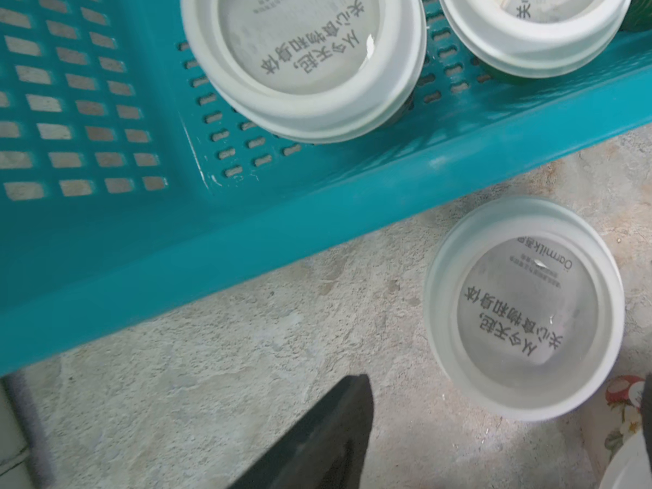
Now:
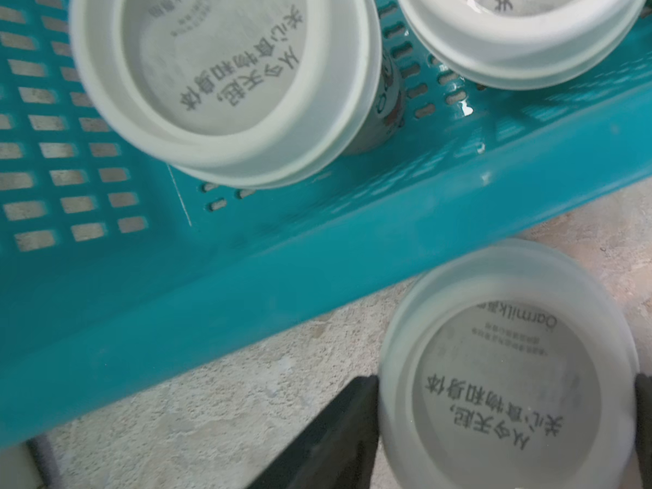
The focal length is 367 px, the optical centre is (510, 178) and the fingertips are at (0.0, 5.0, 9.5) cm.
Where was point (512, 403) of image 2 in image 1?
[528, 318]
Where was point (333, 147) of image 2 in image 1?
[385, 110]
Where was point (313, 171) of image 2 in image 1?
[367, 130]
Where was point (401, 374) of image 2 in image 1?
[454, 284]
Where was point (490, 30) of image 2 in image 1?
[518, 29]
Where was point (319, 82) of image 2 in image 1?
[387, 57]
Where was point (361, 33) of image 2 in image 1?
[415, 25]
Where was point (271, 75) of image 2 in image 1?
[337, 51]
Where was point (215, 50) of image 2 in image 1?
[290, 27]
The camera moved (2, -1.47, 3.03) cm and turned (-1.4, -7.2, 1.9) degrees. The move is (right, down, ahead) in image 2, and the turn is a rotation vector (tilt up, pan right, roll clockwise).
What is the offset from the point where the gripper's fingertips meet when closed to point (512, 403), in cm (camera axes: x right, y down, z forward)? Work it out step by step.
In image 1: (528, 318)
Lens distortion: small
Without the rotation = (528, 318) rotated by (1.4, 7.2, -1.9) degrees = (579, 308)
Parallax in y = 308 - 403 = -95 px
Pixels from centre = 308 - 178 = 130 px
Depth = (focal length * move down - pixels from centre * move ahead) / parallax = (367 * (-1.47) - 130 * 3.03) / (-95) = (-539.49 - 393.9) / (-95) = -933.39 / (-95) = 9.8 cm
Right of the camera ≈ 0.1 cm
Down from the camera ≈ 5.6 cm
Offset = (right, down, depth) - fingertips = (0.1, 5.6, 9.8) - (0.0, 5.0, 9.5) = (0.1, 0.6, 0.3) cm
Between the fingers? yes
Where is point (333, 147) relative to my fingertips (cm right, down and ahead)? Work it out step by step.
In image 1: (385, 110)
Lens distortion: small
Without the rotation = (385, 110) rotated by (1.4, 7.2, -1.9) degrees = (432, 106)
Parallax in x = 432 - 333 = 99 px
Pixels from centre = 432 - 510 = -78 px
Depth = (focal length * move right - pixels from centre * move ahead) / parallax = (367 * 2 - (-78) * 3.03) / 99 = (734 - (-236.34)) / 99 = 970.34 / 99 = 9.8 cm
Right of the camera = (x - centre x) * depth / focal length = (333 - 510) * 9.8 / 367 = -4.7 cm
Down from the camera = (y - centre y) * depth / focal length = (147 - 178) * 9.8 / 367 = -0.8 cm
Offset = (right, down, depth) - fingertips = (-4.7, -0.8, 9.8) - (0.0, 5.0, 9.5) = (-4.7, -5.8, 0.3) cm
Between the fingers? no
